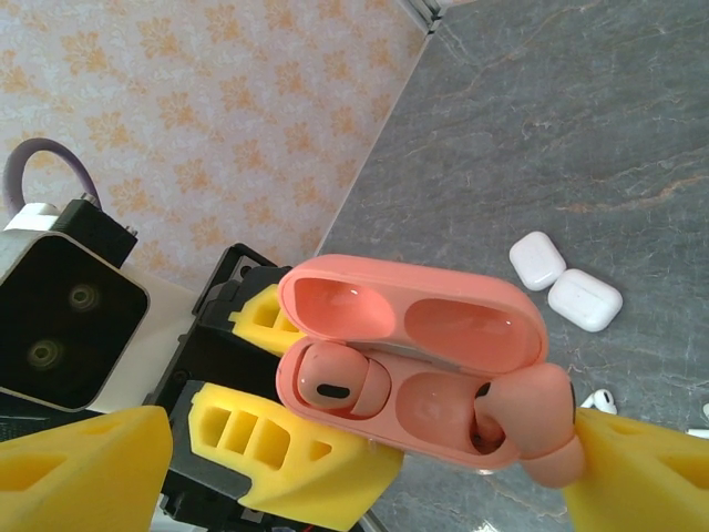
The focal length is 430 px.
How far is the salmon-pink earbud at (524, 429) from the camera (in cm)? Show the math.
Actual size ~ 1.8 cm
Edges: (474, 438), (572, 422)
Size in pixels = sqrt((572 - 474)**2 + (438 - 422)**2) = 99 px
Distance from the camera = focal length * actual size / size in pixels = 430 * 1.8 / 99 = 7.8 cm
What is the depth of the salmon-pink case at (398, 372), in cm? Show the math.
Actual size ~ 3.8 cm
Edges: (380, 441), (426, 267)
Size in pixels = sqrt((426 - 380)**2 + (441 - 267)**2) = 180 px
Distance from the camera = focal length * actual size / size in pixels = 430 * 3.8 / 180 = 9.1 cm
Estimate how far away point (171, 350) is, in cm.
16.4
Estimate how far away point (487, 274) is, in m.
0.487
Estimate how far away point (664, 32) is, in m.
0.447
